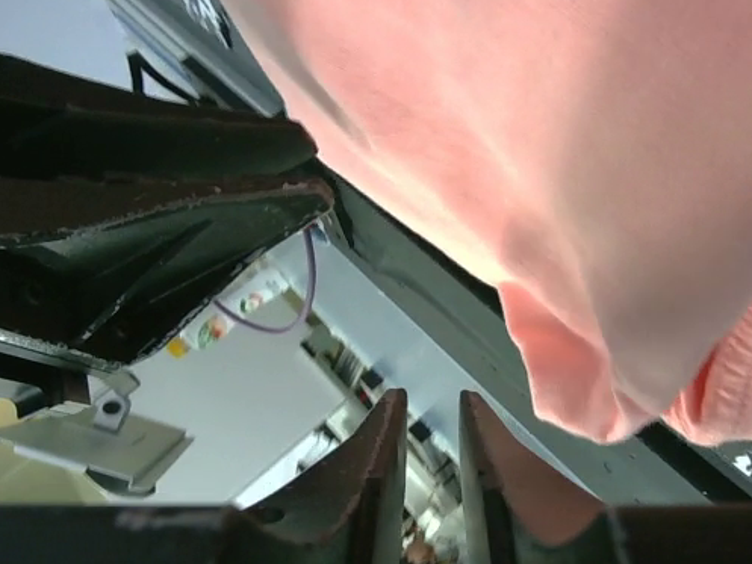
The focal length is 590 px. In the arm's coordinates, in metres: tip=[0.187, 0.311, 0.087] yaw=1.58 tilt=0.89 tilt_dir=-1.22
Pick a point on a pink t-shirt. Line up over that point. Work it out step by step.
Pink t-shirt: at (660, 142)
Where the gripper would land: (541, 304)
Error right in the image: about 0.010 m
Error up in the image: about 0.069 m
Image right, in the arm's axes = (cos(yaw), sin(yaw)) = (cos(1.58), sin(1.58)) = (-0.009, 1.000)
Image up, in the arm's axes = (-sin(yaw), cos(yaw)) = (-1.000, -0.009)
Move = error right * image right + error up * image up = 0.010 * (-0.009, 1.000) + 0.069 * (-1.000, -0.009) = (-0.069, 0.009) m
New position = tip + move = (0.187, 0.311) + (-0.069, 0.009) = (0.118, 0.320) m
Distance to move = sqrt((-0.069)^2 + 0.009^2) = 0.070 m
Lined up before moving (within 0.02 m)? 0.070 >= 0.02, so no
